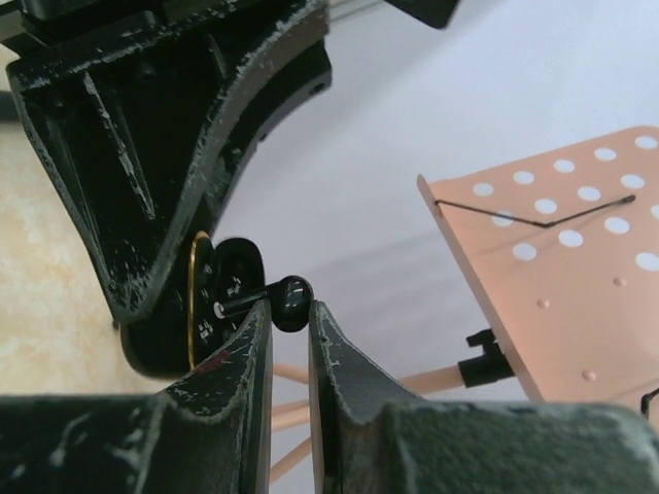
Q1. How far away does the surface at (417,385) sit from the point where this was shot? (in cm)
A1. About 39.4 centimetres.

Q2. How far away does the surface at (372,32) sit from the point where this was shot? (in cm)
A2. About 78.3 centimetres.

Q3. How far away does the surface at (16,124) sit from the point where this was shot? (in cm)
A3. About 49.8 centimetres.

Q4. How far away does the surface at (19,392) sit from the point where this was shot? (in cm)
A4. About 40.5 centimetres.

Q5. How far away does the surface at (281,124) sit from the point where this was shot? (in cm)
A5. About 77.3 centimetres.

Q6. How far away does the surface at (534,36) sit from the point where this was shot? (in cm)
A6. About 73.6 centimetres.

